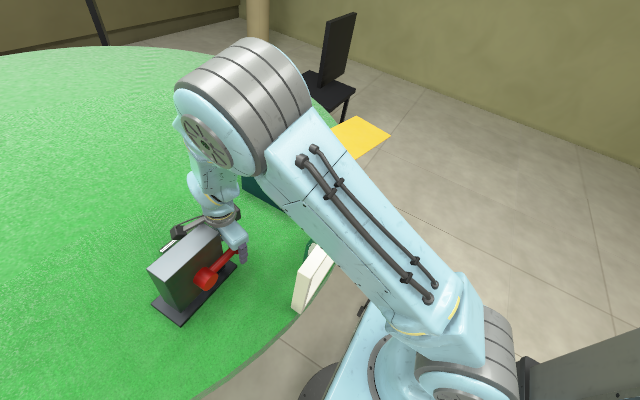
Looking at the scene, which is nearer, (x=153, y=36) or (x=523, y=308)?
(x=523, y=308)

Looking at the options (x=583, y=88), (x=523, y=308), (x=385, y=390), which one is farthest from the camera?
(x=583, y=88)

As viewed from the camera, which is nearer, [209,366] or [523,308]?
[209,366]

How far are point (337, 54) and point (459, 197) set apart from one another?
147.0 cm

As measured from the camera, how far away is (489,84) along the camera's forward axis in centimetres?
330.1

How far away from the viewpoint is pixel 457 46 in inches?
127.56

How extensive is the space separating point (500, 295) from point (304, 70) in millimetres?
3063

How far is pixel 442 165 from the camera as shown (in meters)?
2.541

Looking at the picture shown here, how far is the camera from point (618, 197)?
2.626 m

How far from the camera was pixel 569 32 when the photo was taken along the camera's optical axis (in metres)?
2.732

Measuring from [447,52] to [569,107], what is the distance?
1.432 meters

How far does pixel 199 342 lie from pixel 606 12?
156.22 inches

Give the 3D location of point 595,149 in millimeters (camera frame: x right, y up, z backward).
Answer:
(3081, 565, -3164)

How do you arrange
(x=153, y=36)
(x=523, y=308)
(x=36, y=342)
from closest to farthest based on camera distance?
(x=36, y=342) → (x=523, y=308) → (x=153, y=36)

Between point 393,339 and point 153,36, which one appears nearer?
point 393,339

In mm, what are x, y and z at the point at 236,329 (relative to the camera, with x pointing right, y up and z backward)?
(-184, -285, -623)

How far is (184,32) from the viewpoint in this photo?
12.106 ft

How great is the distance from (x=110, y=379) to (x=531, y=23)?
399.5 centimetres

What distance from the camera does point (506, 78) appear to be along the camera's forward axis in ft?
10.460

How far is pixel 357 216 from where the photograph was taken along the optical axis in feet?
0.857

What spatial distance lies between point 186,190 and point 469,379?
0.832 m

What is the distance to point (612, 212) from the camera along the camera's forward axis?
2453mm

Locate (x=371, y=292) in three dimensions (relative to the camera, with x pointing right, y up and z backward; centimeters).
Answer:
(5.8, -10.5, -32.1)
